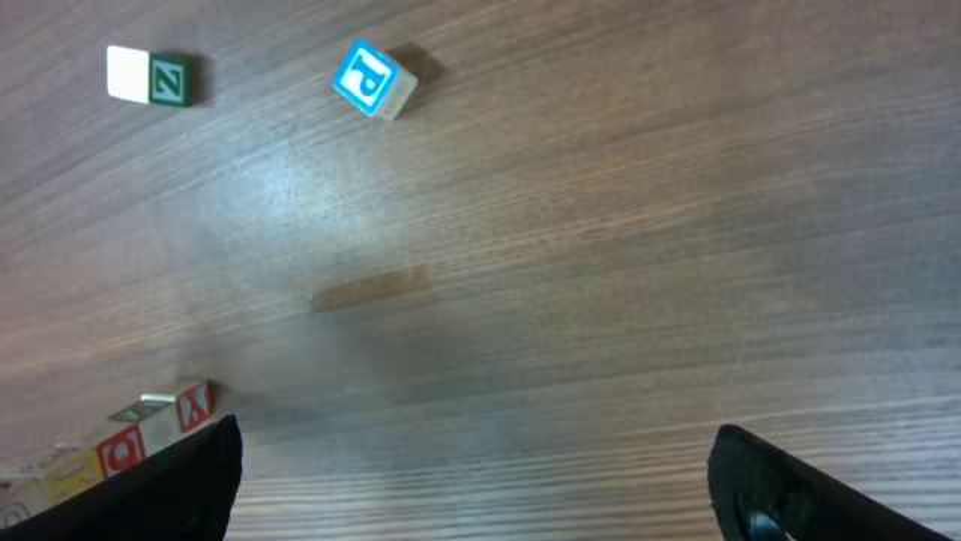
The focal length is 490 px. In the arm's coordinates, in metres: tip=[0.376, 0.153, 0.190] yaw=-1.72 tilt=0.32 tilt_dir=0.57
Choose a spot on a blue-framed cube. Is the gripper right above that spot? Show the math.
Blue-framed cube: pixel (376, 83)
Spot straight below the gripper: (550, 268)
Gap right in the image ≈ -0.094 m
Gap up in the image ≈ 0.101 m
Image right, in the arm's axes = (cos(yaw), sin(yaw)) = (cos(-1.72), sin(-1.72)) = (-0.149, -0.989)
Image up, in the arm's axes = (-sin(yaw), cos(yaw)) = (0.989, -0.149)
Move = gap right · image right + gap up · image up = -0.094 · (-0.149, -0.989) + 0.101 · (0.989, -0.149) = (0.114, 0.078) m
Goal = tip + move = (0.376, 0.153) + (0.114, 0.078) = (0.490, 0.231) m
Length of the move = √(0.114² + 0.078²) = 0.138 m
Lined up (within 0.02 m)? 0.138 ≥ 0.02, so no
